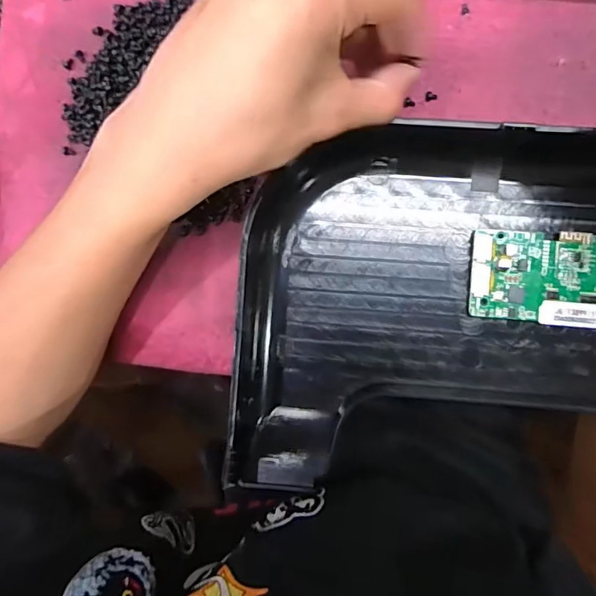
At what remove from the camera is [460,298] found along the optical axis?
0.270 metres

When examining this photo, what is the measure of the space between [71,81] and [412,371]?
253mm

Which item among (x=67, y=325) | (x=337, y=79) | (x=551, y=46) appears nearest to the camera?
(x=337, y=79)

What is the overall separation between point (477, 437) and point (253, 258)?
30.2 centimetres

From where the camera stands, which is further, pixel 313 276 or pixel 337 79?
pixel 313 276

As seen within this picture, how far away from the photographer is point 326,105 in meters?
0.191

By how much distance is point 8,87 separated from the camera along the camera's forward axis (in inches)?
11.32

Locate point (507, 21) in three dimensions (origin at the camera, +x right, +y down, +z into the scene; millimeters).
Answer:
(117, -154, 263)

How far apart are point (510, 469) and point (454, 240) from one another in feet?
0.911

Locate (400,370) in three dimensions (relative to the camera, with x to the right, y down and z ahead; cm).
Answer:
(5.7, 4.0, 27.5)

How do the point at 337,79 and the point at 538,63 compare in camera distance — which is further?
the point at 538,63

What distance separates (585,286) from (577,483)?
0.622 meters

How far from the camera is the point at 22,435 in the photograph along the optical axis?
0.267m

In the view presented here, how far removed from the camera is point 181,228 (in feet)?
0.925

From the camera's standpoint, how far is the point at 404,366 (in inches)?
10.81

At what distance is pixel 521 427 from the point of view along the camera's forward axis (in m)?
0.456

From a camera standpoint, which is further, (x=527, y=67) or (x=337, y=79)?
(x=527, y=67)

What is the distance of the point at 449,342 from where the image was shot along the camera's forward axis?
271 millimetres

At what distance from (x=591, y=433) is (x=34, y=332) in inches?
30.08

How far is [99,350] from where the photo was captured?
0.267 metres

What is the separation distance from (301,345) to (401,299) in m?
0.062

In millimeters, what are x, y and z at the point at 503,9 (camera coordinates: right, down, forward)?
(115, -161, 263)

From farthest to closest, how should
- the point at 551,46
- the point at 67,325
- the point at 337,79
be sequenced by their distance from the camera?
the point at 551,46 → the point at 67,325 → the point at 337,79
